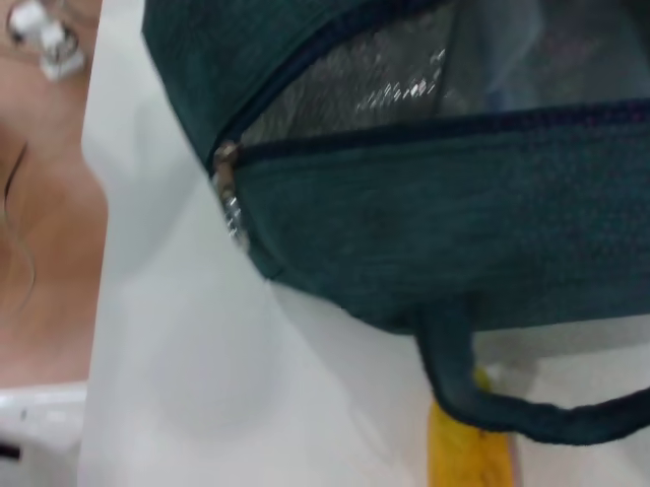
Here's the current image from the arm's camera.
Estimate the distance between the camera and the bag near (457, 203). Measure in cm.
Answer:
The camera is 16.8 centimeters from the bag near (457, 203).
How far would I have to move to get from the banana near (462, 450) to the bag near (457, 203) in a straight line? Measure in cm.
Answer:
Estimated: 14.7 centimeters.
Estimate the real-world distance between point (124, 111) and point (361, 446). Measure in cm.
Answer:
I'd say 27.2 centimeters.
